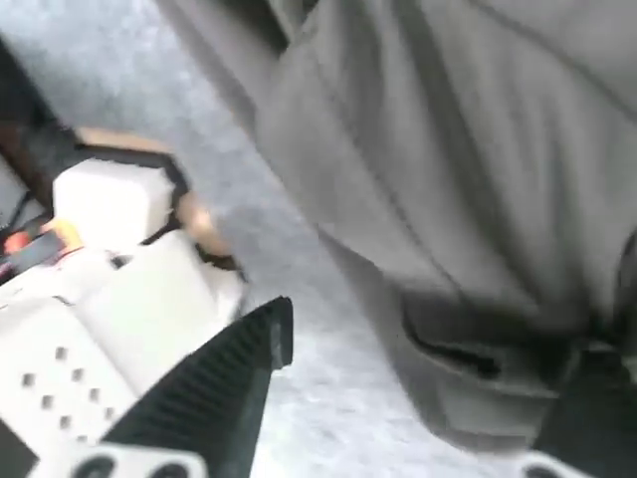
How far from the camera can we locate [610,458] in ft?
0.245

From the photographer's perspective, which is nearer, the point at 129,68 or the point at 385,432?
the point at 129,68

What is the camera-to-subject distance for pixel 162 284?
0.168 m

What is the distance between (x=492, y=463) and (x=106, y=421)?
15.9 cm

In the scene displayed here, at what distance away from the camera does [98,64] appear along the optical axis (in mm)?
179

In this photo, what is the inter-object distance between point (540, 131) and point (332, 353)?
5.32 inches

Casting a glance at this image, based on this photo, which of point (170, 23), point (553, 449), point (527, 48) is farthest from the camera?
point (170, 23)

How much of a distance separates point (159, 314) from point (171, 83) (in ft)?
0.280

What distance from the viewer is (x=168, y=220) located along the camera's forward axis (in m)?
0.206

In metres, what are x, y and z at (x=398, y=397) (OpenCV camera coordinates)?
(0.032, 0.072, 0.204)

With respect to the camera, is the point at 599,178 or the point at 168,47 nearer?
the point at 599,178

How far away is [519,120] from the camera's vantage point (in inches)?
4.44

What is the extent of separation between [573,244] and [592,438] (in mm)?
56

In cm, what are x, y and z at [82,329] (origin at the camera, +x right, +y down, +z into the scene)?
(-7.6, 2.8, 14.0)

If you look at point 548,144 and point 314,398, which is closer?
point 548,144

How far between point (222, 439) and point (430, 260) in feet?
0.262

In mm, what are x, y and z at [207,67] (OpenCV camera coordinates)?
(-41, -59, 154)

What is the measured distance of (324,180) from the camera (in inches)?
5.71

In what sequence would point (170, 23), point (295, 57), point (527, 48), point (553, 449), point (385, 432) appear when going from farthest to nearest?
point (385, 432) → point (170, 23) → point (295, 57) → point (527, 48) → point (553, 449)

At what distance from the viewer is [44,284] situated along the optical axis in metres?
0.190

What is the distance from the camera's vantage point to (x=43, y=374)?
0.131 metres

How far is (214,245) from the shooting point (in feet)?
0.673
